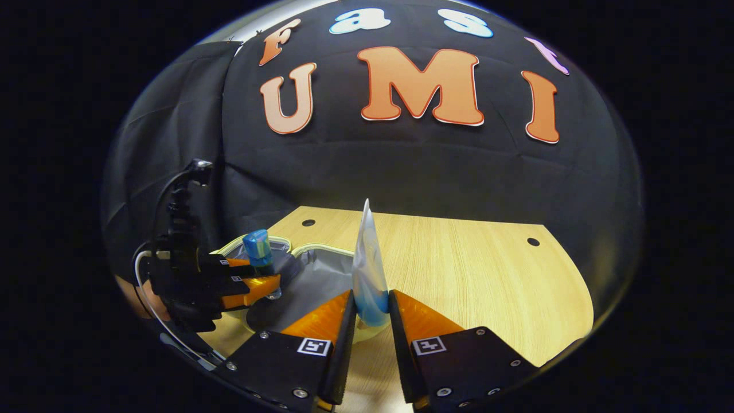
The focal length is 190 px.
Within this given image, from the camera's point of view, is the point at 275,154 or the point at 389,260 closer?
the point at 389,260

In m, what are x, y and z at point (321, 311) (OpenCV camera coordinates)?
(-0.032, 0.075, 0.104)

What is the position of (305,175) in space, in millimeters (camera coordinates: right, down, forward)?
(-240, -158, 657)

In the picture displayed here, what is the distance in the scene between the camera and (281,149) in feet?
2.028

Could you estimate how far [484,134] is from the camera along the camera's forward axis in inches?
15.82

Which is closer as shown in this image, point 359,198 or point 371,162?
point 371,162

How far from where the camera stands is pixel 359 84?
16.44 inches

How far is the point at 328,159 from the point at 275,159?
251mm

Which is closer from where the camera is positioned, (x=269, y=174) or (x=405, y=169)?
(x=405, y=169)

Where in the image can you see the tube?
(369, 269)

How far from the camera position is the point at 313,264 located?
0.441 meters

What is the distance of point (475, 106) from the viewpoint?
1.186ft

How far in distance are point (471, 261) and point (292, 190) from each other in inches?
27.79

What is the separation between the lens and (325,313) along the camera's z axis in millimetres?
102

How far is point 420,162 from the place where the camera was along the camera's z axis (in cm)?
51.8

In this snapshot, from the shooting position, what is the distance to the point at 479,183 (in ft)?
1.632

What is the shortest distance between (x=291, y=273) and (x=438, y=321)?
373 millimetres

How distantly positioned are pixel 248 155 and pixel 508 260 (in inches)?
42.94
